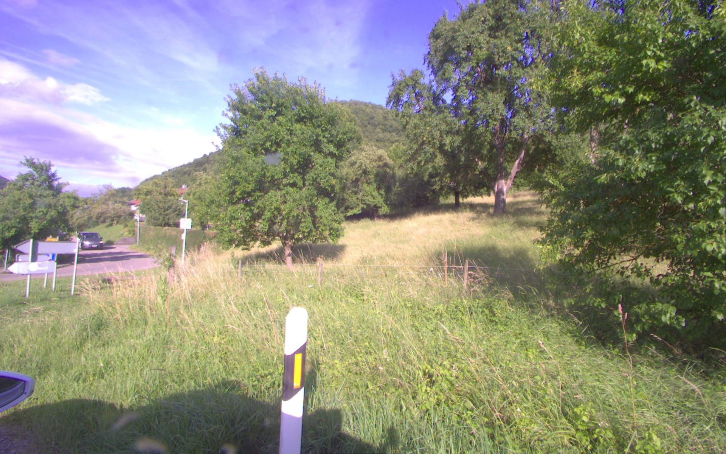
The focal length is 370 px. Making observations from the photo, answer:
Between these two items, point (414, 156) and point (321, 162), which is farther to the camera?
point (414, 156)

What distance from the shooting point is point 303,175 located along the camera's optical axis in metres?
15.1

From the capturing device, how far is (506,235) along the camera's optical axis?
702 inches

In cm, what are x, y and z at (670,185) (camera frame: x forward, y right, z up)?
(339, 281, 43)

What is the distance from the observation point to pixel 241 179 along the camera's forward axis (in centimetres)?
1256

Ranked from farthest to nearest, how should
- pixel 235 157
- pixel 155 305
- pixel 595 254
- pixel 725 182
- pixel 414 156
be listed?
pixel 414 156 → pixel 235 157 → pixel 155 305 → pixel 595 254 → pixel 725 182

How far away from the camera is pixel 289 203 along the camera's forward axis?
1458 centimetres

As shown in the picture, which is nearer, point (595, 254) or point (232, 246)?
point (595, 254)

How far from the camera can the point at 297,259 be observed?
18272mm

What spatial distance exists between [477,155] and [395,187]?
10.8 m

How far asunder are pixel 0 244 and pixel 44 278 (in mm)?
10635

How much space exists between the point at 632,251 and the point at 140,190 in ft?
234

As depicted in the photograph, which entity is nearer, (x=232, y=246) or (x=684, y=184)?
(x=684, y=184)

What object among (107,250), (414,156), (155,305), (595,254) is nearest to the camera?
(595,254)

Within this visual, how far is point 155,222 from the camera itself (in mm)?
46090

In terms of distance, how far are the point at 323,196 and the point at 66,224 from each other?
64.6 ft

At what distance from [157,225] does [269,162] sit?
3958 cm

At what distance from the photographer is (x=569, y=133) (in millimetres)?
5449

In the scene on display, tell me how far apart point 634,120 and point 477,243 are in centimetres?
1239

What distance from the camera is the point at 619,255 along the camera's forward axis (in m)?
5.26

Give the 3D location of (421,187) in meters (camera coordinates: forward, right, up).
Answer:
(41.02, 6.39, 4.94)

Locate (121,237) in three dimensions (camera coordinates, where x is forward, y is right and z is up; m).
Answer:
(51.68, -33.70, -0.53)

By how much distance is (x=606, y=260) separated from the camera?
5.62 meters
